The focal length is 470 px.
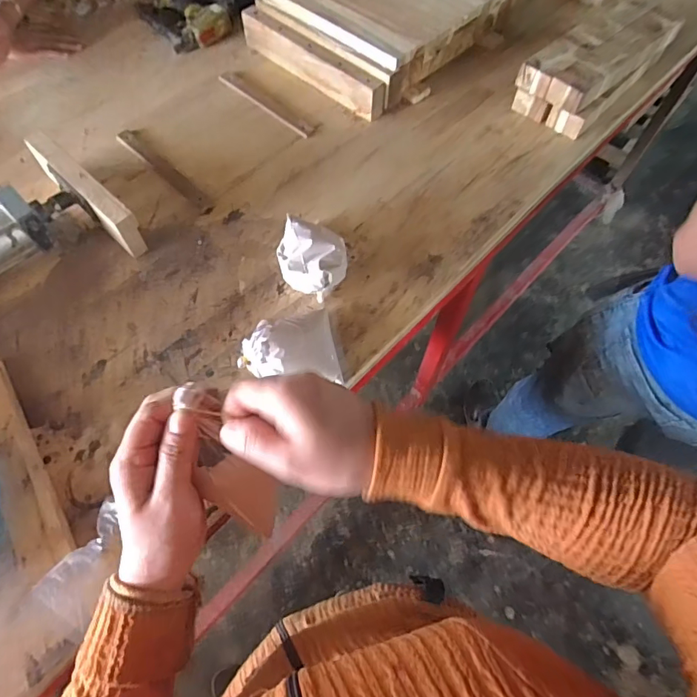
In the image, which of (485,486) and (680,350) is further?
(680,350)

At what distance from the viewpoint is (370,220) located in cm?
76.2

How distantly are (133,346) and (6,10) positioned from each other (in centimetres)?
75.9

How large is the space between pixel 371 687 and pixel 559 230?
1.835 m

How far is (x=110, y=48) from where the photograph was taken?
0.954 metres

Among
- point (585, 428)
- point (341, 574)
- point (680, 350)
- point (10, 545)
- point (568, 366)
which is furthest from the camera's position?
point (585, 428)

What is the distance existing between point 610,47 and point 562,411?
68.6cm

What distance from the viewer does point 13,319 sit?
66.7 centimetres

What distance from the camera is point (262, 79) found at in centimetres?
91.8

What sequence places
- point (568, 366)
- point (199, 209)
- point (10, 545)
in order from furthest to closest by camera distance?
point (568, 366)
point (199, 209)
point (10, 545)

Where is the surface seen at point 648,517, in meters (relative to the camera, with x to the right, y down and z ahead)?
(0.178, 0.100, 0.279)

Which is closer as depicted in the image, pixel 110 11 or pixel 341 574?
pixel 110 11

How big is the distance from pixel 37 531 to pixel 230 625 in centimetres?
85.3

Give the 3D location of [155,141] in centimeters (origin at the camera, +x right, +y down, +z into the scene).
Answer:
(-34.5, -37.0, 83.0)

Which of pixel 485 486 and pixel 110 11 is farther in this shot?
pixel 110 11

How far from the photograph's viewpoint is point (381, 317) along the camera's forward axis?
0.676 m

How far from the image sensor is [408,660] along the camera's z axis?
0.807 ft

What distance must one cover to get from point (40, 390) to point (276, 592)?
894 millimetres

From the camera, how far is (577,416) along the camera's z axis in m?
0.969

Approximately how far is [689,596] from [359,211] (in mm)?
651

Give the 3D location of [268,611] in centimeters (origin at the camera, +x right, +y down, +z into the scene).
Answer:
(-21.0, 69.3, 123.2)

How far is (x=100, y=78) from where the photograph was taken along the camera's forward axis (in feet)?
3.014

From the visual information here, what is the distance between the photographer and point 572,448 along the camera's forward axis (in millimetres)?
303
